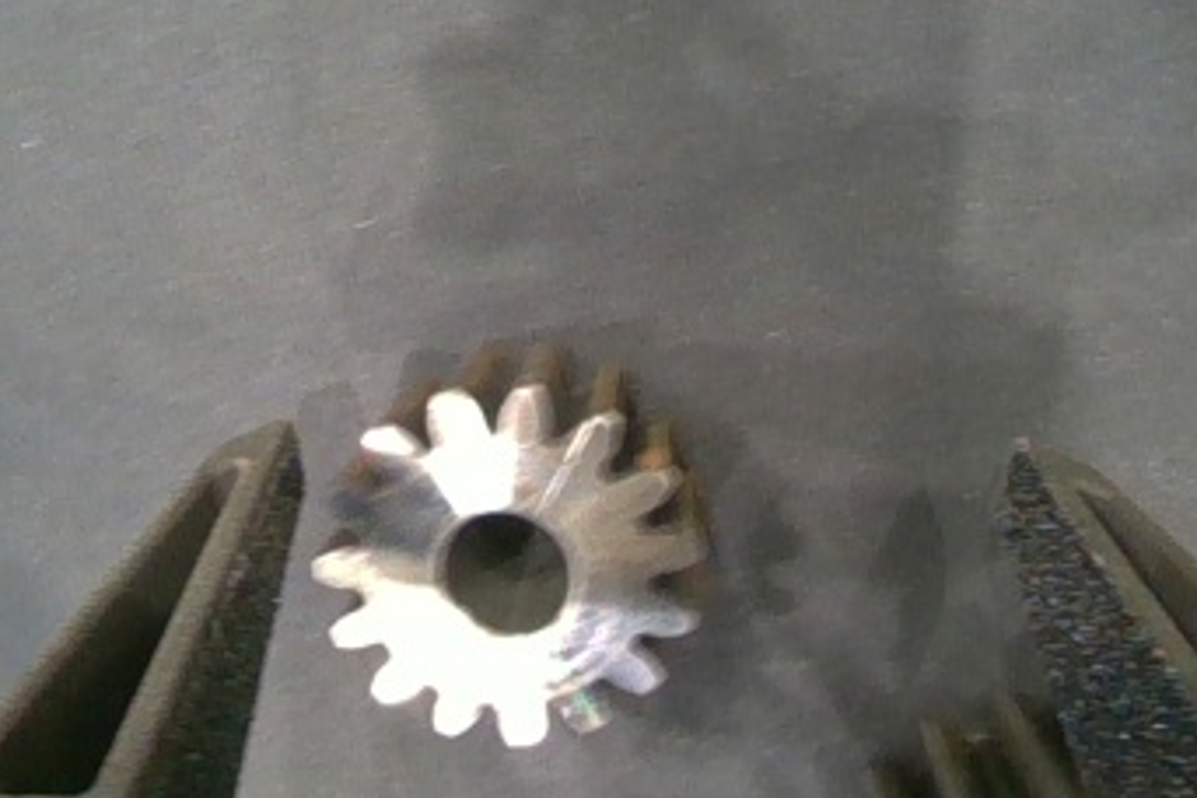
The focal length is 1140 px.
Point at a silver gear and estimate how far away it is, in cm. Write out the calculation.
Position in the image: (530, 470)
Opposite edges: (345, 501), (684, 633)
Apparent size = sqrt((684 - 345)**2 + (633 - 501)**2) = 364 px
True size ~ 3.8 cm
Depth = focal length * true size / apparent size = 1140 * 3.8 / 364 = 11.9 cm
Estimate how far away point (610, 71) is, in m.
0.13
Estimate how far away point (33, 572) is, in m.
0.16
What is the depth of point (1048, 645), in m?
0.11
